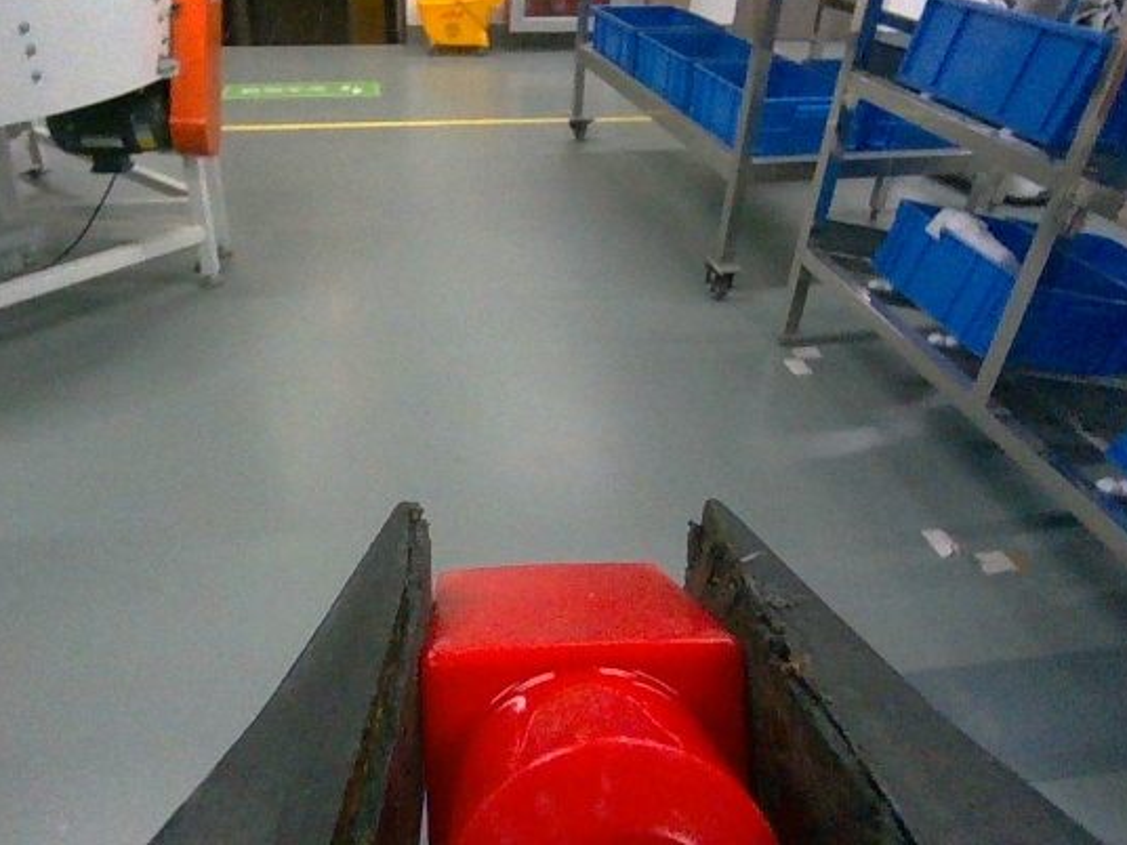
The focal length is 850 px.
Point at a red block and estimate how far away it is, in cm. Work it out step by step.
Pixel: (585, 692)
Endpoints: (425, 705), (743, 705)
Apparent size = 743 − 425 = 318 px
Real size ≈ 3.1 cm
Distance = focal length × real size / apparent size = 850 × 3.1 / 318 = 8.3 cm
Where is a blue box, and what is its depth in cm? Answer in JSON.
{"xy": [1071, 297], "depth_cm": 139.6}
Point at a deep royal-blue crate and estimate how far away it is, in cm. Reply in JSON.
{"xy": [669, 55], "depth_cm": 261.8}
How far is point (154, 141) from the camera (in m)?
2.031
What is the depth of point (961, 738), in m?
0.065
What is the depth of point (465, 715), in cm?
7.9
